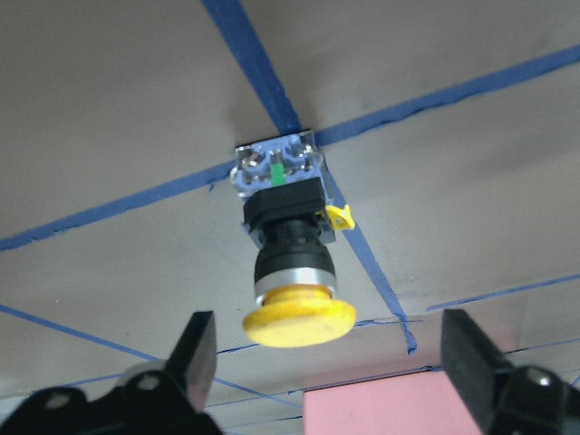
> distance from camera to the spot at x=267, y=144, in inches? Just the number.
6.7
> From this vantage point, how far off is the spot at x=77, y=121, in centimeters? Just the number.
15.7
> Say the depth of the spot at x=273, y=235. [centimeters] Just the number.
14.9
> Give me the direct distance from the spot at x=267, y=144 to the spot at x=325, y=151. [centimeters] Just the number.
2.7
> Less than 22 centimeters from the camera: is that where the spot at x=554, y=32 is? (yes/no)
yes
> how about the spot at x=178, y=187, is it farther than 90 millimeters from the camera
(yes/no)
yes
